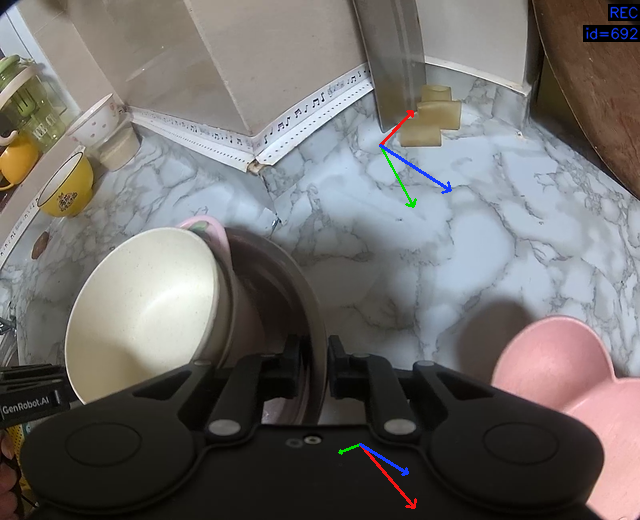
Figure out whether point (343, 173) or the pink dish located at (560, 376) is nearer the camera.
the pink dish located at (560, 376)
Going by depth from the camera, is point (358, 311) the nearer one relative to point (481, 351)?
no
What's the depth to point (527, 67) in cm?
18.9 cm
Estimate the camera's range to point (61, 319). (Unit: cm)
28.4 cm
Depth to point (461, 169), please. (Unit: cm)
24.2 cm
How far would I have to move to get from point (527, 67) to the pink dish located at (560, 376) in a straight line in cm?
28.9 cm
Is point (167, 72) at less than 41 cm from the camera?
yes
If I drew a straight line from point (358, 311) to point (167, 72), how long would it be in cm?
26.9 cm
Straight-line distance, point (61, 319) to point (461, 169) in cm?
49.7 cm
